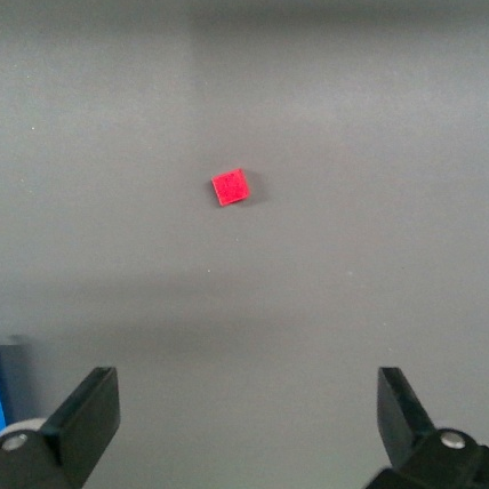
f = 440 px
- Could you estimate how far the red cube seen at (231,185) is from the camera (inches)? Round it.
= 23
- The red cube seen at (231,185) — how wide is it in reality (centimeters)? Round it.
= 4
